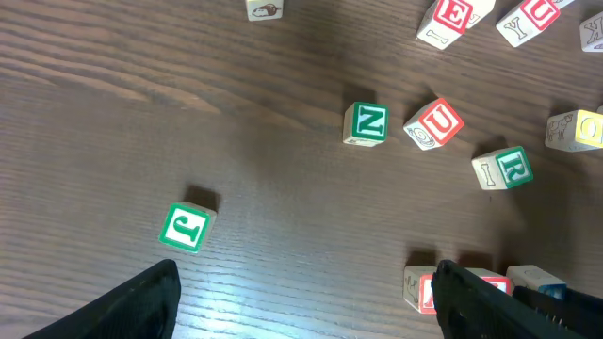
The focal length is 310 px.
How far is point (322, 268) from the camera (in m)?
0.262
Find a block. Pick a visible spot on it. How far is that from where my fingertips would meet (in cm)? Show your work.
Where the fingertips would meet: pixel (300, 278), depth ≈ 9.5 cm
Block: pixel (191, 217), depth ≈ 22.3 cm
Forward = object depth − fingertip depth = 22.3 − 9.5 = 12.8 cm
Right of the fingertips ≈ -8.1 cm
Down from the fingertips ≈ 0.1 cm
Total distance = √(forward² + right² + down²) = √(12.8² + (-8.1)² + 0.1²) = 15.1 cm
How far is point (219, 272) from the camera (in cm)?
25.2
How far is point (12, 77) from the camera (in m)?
0.245
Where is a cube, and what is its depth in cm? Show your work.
Position in the image: (367, 116)
Edge pixels: (344, 122), (388, 127)
Apparent size = √((388 − 344)² + (127 − 122)²) = 44 px
True size ≈ 3.6 cm
Depth = focal length × true size ÷ apparent size = 310 × 3.6 ÷ 44 = 25.4 cm
